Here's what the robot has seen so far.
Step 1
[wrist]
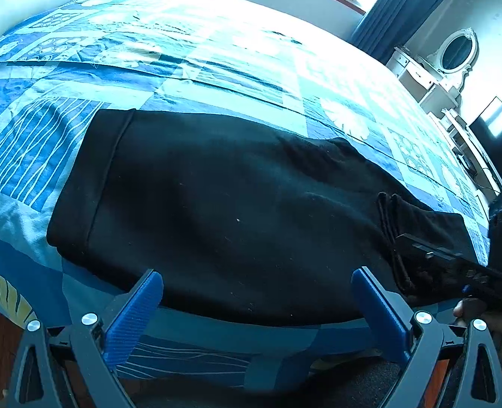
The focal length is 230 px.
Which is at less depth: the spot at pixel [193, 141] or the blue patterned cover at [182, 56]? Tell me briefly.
Should be the spot at pixel [193, 141].

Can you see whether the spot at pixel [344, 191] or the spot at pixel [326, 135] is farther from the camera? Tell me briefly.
The spot at pixel [326, 135], it's more distant.

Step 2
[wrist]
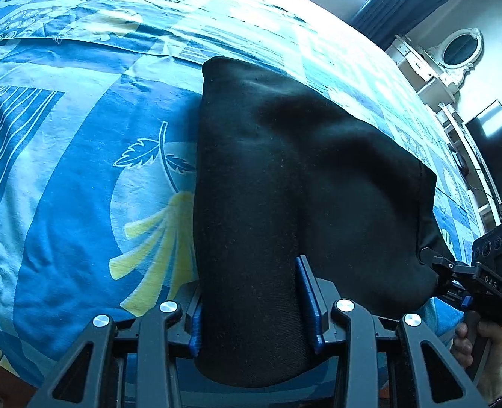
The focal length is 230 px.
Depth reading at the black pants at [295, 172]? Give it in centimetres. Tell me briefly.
I'd estimate 14.3cm.

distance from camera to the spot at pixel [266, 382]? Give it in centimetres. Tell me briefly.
Approximately 7.5cm.

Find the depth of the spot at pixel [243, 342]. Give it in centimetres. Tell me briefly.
Somewhere near 8.1cm.

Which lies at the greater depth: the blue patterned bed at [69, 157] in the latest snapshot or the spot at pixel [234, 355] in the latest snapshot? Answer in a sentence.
The blue patterned bed at [69, 157] in the latest snapshot lies farther out.

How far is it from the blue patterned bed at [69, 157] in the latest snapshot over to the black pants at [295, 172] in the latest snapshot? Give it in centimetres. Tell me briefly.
About 15.8cm apart.

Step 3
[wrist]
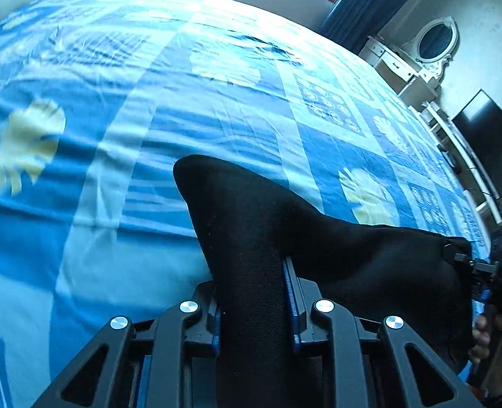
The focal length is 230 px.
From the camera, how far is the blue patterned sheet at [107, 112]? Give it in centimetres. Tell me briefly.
The depth is 19.1cm.

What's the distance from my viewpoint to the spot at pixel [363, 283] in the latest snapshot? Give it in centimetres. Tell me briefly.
Close to 14.3cm.

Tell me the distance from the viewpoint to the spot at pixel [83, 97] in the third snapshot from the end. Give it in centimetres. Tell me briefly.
I'd estimate 21.8cm.

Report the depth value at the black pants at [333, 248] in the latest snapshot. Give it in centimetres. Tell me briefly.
Depth: 14.4cm.

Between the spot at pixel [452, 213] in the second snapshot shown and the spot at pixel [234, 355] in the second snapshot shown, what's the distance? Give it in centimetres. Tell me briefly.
The distance is about 59.8cm.

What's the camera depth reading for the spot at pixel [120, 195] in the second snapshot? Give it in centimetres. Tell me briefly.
I'd estimate 13.2cm.

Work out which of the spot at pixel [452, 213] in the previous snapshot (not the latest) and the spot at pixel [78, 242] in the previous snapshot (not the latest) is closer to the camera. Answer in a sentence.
The spot at pixel [78, 242] in the previous snapshot (not the latest) sits closer.

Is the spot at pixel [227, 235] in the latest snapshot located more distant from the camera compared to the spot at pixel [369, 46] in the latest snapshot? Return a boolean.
False

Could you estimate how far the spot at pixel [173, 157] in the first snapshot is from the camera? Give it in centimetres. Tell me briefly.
17.8cm, roughly.

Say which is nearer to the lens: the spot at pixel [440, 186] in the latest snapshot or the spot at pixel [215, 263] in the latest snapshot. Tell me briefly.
That's the spot at pixel [215, 263] in the latest snapshot.

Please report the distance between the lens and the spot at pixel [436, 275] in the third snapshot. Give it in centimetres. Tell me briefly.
The depth is 14.7cm.

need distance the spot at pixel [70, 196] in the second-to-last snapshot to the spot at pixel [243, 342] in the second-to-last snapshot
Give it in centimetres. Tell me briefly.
~13.3cm

